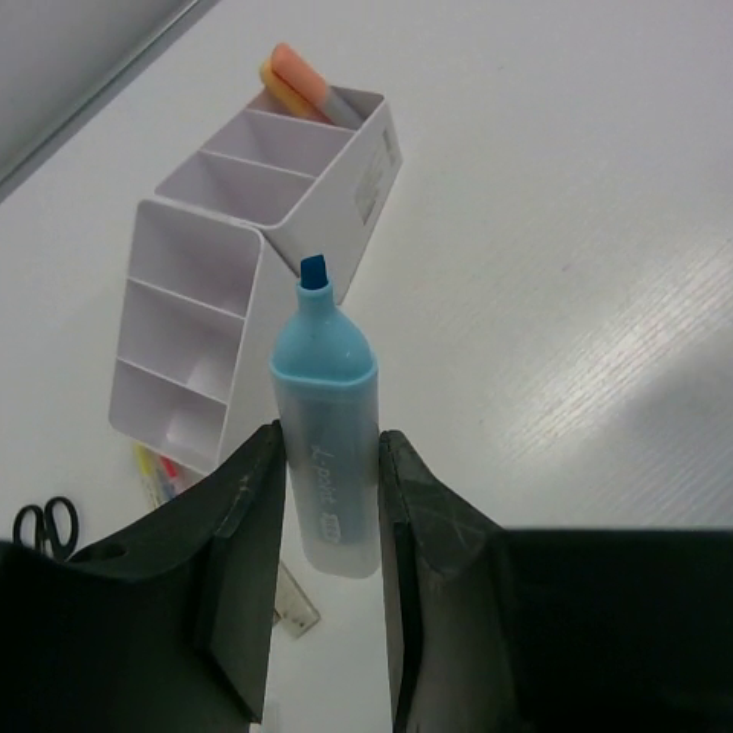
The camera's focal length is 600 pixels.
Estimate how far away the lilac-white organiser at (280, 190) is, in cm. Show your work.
Actual span ≈ 24.7 cm
Edges: (134, 438), (314, 122)
Apparent span = √((314 - 134)² + (438 - 122)²) = 364 px
Depth = focal length · actual span / apparent span = 600 · 24.7 / 364 = 40.7 cm
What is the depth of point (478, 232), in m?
0.447
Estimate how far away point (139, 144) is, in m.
0.552
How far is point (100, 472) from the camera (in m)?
0.477
